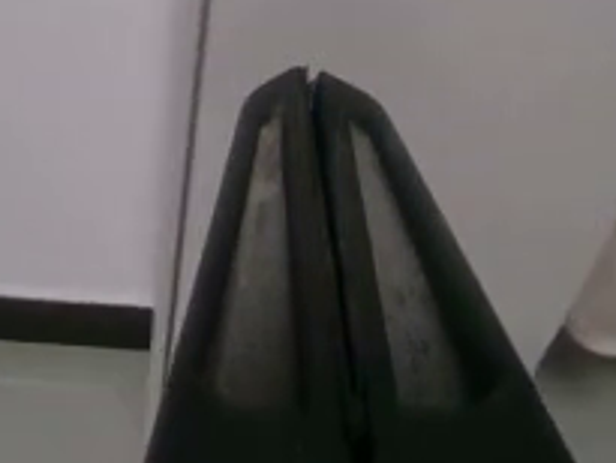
1. For this image, determine the depth of pixel (73,329). Give it in centimeters.
~100.9 centimetres
2. what depth is pixel (452,61) at
Give it in centimeters.
~45.7 centimetres
3. distance from camera to pixel (58,190)? Give it in centimeters.
~88.0 centimetres
4. What's the straight distance from pixel (428,130) over to pixel (193,133)? Give it in centimeters.
~11.5 centimetres
